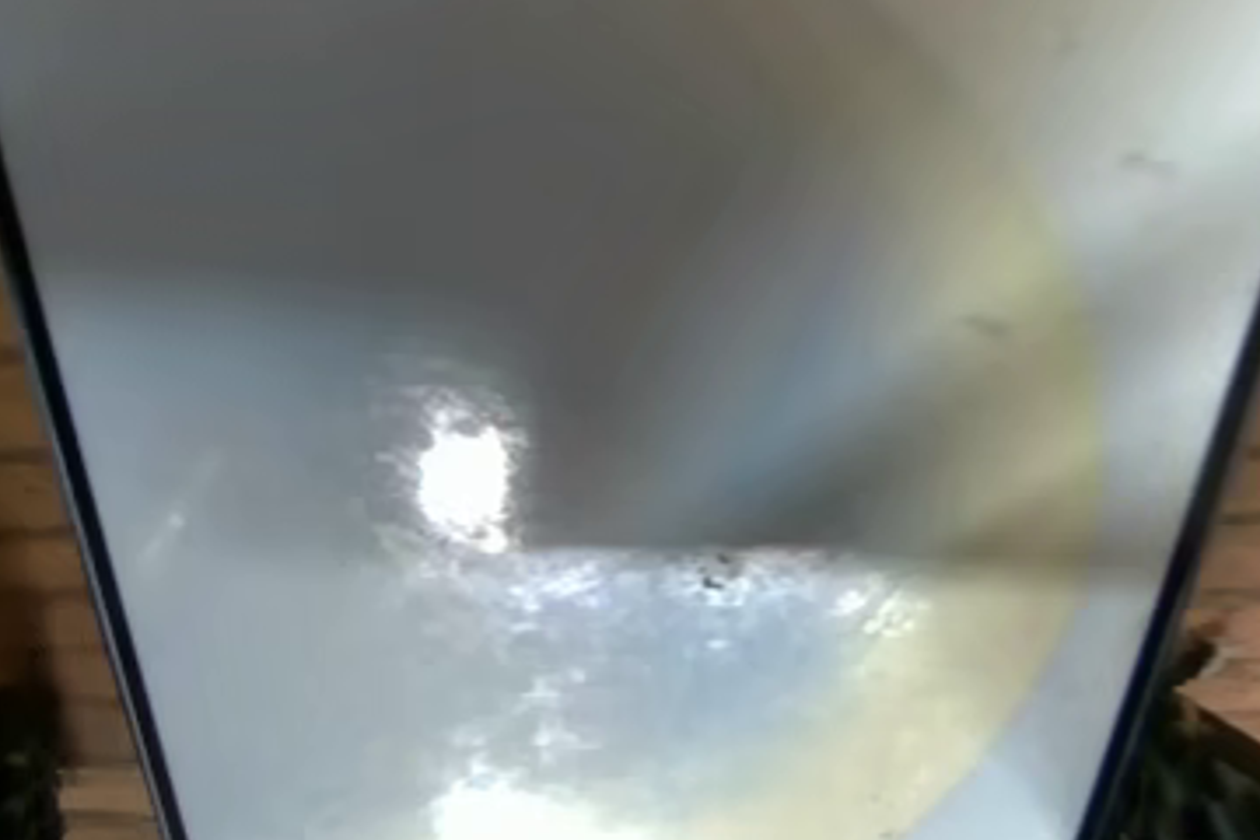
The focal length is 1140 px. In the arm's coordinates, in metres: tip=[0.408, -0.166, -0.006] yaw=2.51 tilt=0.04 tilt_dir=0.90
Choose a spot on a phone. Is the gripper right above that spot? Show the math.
Phone: pixel (656, 103)
Spot straight below the gripper: (519, 747)
Offset right in the image ≈ 0.008 m
Offset up in the image ≈ 0.057 m
Image right, in the arm's axes = (cos(yaw), sin(yaw)) = (cos(2.51), sin(2.51)) = (-0.807, 0.590)
Image up, in the arm's axes = (-sin(yaw), cos(yaw)) = (-0.590, -0.807)
Move = offset right · image right + offset up · image up = 0.008 · (-0.807, 0.590) + 0.057 · (-0.590, -0.807) = (-0.040, -0.041) m
New position = tip + move = (0.408, -0.166) + (-0.040, -0.041) = (0.368, -0.207) m
Length of the move = √((-0.040)² + (-0.041)²) = 0.057 m
Lined up (within 0.02 m)? 0.057 ≥ 0.02, so no
